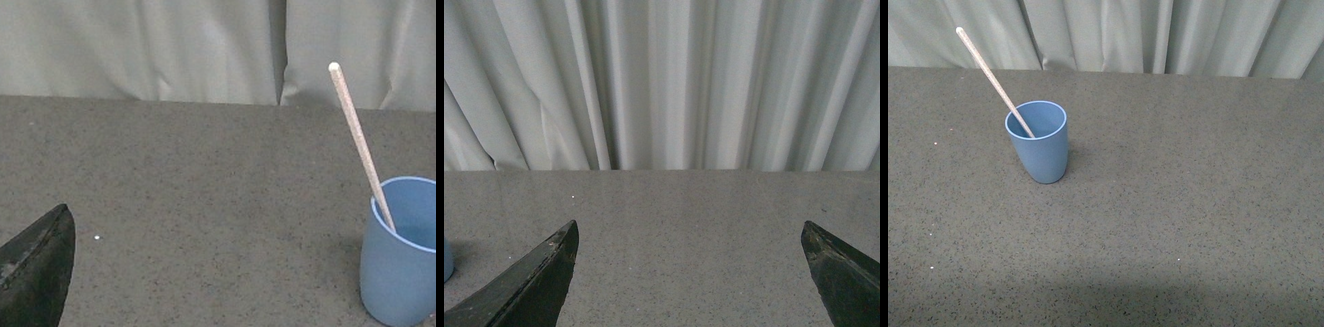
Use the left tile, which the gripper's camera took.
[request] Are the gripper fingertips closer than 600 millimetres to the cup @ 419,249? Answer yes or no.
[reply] yes
